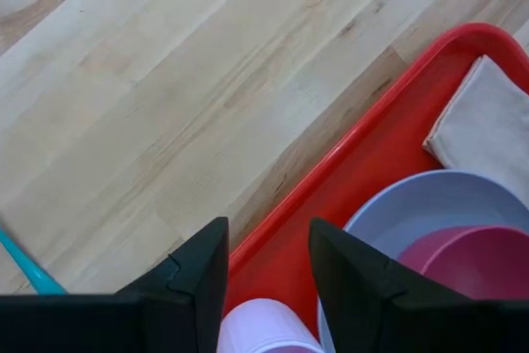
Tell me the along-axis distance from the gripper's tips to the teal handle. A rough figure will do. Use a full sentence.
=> Only counting the approach direction, the teal handle is forward of the fingertip plane by 125 mm.
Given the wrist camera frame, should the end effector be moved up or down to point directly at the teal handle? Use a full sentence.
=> For pointing at the teal handle, the required shift in the wrist image is down.
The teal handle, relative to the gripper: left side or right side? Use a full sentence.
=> With respect to the fingers, the teal handle is located on the left.
